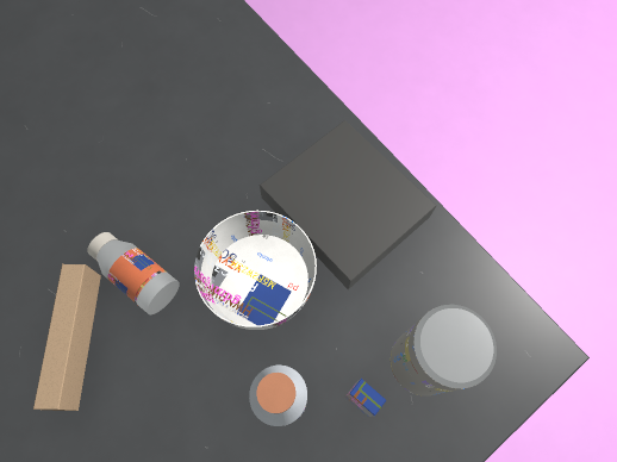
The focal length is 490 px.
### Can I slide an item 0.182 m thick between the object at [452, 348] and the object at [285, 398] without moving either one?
No.

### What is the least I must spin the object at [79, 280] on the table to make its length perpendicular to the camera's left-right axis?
Approximately 1°.

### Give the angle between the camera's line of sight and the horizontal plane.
Approximately 68°.

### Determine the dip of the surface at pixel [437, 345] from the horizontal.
Approximately 0°.

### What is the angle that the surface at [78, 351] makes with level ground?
Approximately 90°.

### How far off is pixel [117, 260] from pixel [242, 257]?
Approximately 0.127 m.

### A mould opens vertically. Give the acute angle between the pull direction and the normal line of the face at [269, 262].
Approximately 0°.

